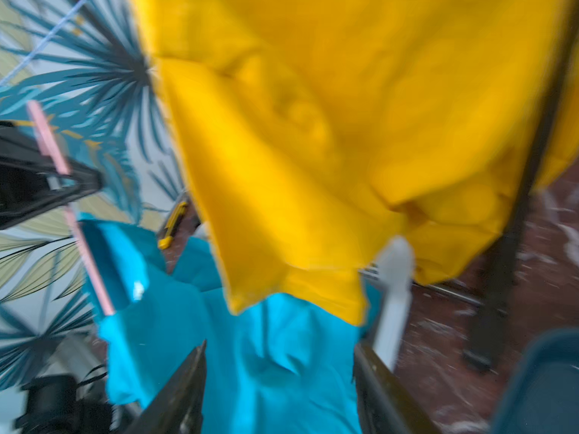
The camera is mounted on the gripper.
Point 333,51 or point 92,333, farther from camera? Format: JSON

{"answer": "point 92,333"}

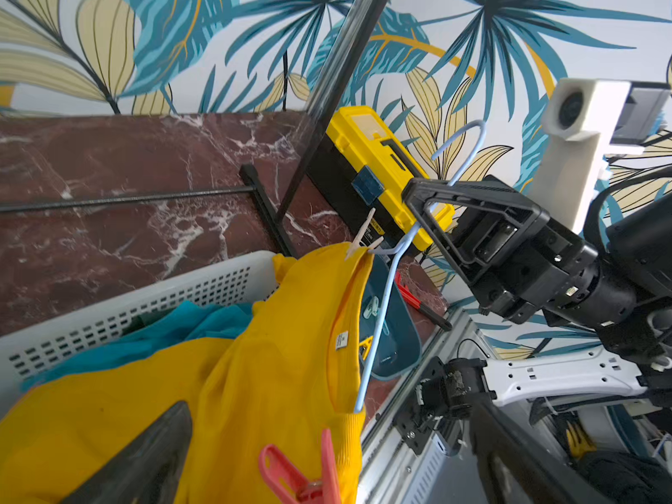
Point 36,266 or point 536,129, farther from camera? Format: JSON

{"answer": "point 536,129"}

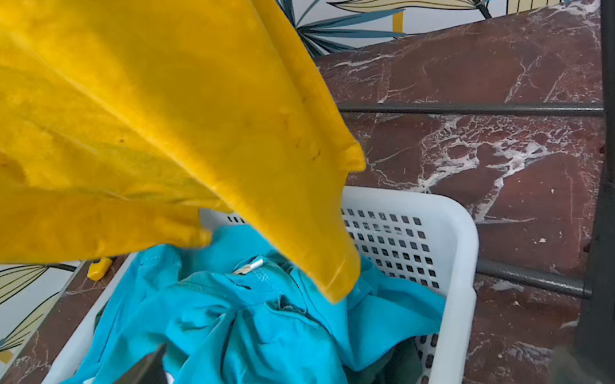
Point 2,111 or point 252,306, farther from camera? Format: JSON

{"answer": "point 252,306"}

